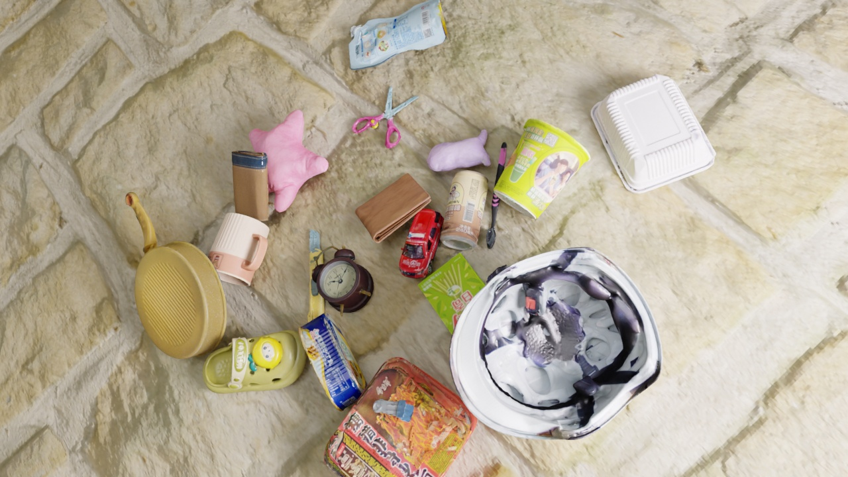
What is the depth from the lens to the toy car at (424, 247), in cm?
96.0
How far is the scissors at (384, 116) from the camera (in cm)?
108.8
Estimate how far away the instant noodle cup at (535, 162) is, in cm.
92.2
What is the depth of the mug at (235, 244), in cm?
103.4
